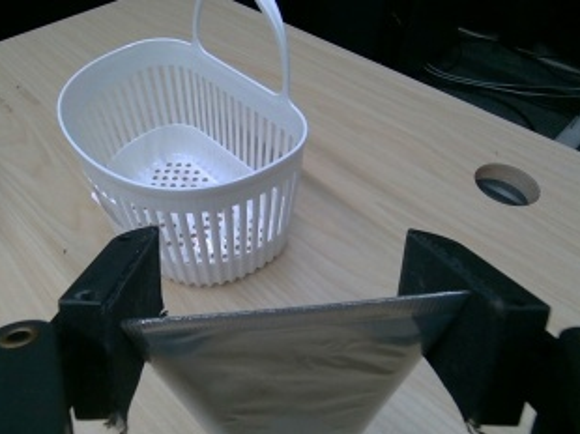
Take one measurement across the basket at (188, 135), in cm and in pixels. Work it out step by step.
Real span ≈ 17.5 cm
Edges: (156, 40), (262, 264)
Span in pixels = √((262 - 156)² + (264 - 40)²) = 248 px
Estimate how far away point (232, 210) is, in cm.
21.4
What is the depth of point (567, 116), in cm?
149.4
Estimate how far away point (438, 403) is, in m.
0.226
